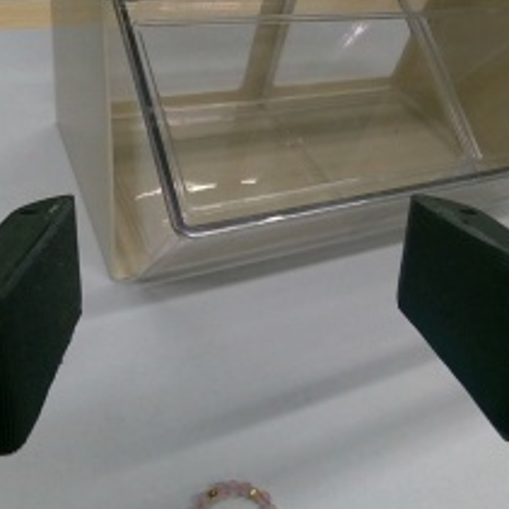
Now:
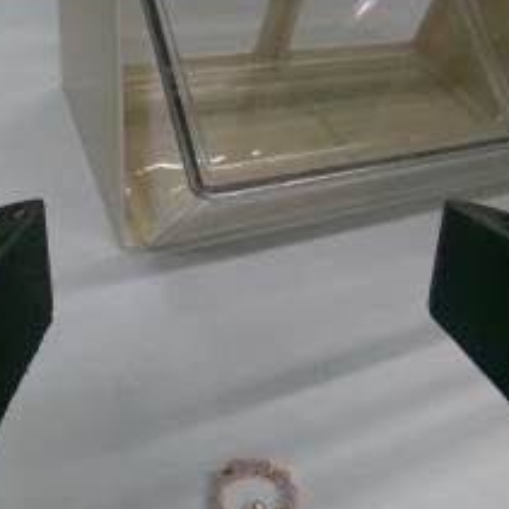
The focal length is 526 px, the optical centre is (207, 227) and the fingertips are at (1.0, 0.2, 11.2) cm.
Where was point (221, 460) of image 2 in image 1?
[205, 482]
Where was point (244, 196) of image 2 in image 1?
[225, 234]
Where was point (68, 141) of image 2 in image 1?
[62, 175]
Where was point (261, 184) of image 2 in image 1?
[241, 222]
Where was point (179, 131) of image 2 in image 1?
[160, 169]
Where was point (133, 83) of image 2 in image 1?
[122, 120]
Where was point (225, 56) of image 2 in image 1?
[212, 93]
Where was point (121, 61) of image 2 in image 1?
[110, 99]
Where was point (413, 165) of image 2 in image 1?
[387, 201]
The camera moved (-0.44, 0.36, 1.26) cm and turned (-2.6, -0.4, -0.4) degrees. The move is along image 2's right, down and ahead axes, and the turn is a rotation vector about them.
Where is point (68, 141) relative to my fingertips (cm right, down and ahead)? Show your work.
Match in image 1: (62, 175)
Lens distortion: small
With the camera's turn undone = (62, 175) rotated by (2.6, 0.4, 0.4) degrees = (66, 150)
Shift in y = 150 - 141 = 9 px, too small to triangulate
Depth by eye ≈ 27.2 cm
Right of the camera = (x - centre x) · depth / focal length = (68 - 207) · 27.2 / 526 = -7.2 cm
Down from the camera = (y - centre y) · depth / focal length = (141 - 227) · 27.2 / 526 = -4.4 cm
Offset = (right, down, depth) - fingertips = (-7.2, -4.4, 27.2) - (1.0, 0.2, 11.2) = (-8.2, -4.6, 16.0) cm
Is that point where the fingertips would close? no
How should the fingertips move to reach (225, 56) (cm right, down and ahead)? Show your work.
Match in image 1: (212, 93)
Lens distortion: small, but the parallax is too slight for a reliable depth
Depth by eye ≈ 32.6 cm
Right of the camera = (x - centre x) · depth / focal length = (225 - 207) · 32.6 / 526 = 1.1 cm
Down from the camera = (y - centre y) · depth / focal length = (56 - 227) · 32.6 / 526 = -10.6 cm
Offset = (right, down, depth) - fingertips = (1.1, -10.6, 32.6) - (1.0, 0.2, 11.2) = (0.1, -10.8, 21.4) cm
Is that point where the fingertips would close? no
